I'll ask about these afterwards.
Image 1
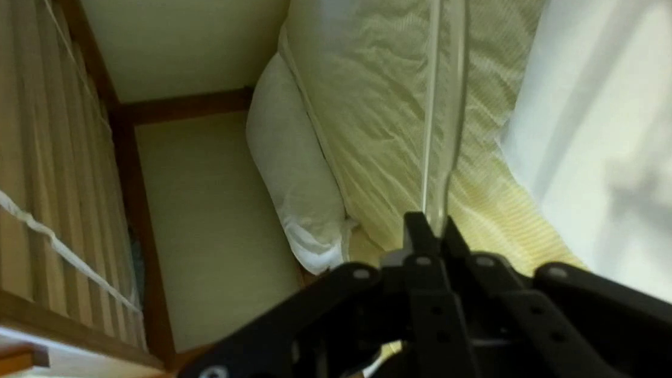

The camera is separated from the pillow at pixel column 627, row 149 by 0.9 ft.
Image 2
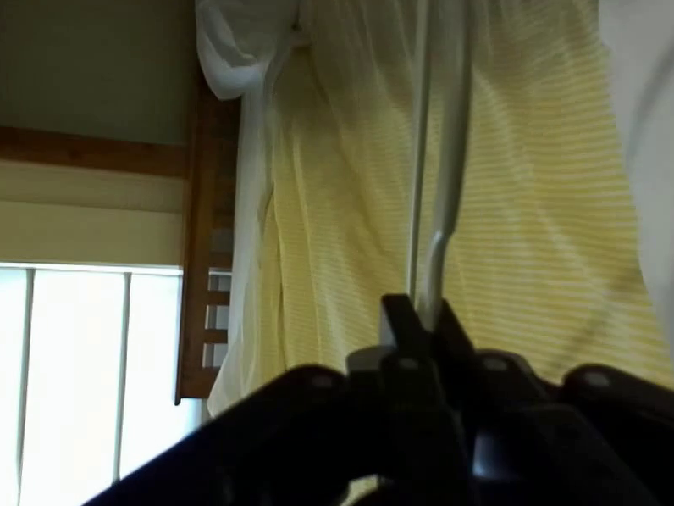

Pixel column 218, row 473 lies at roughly 0.3 ft from the camera.
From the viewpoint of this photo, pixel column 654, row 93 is 0.8 ft away.
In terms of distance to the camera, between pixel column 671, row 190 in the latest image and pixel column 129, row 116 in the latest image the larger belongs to pixel column 129, row 116 in the latest image.
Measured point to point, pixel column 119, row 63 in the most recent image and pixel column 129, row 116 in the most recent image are 0.4 ft apart.
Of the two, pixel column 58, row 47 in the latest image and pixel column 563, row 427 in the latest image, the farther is pixel column 58, row 47 in the latest image.
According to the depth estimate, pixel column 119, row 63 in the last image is 5.0 ft from the camera.
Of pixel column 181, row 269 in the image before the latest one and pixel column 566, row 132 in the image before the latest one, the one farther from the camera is pixel column 181, row 269 in the image before the latest one.
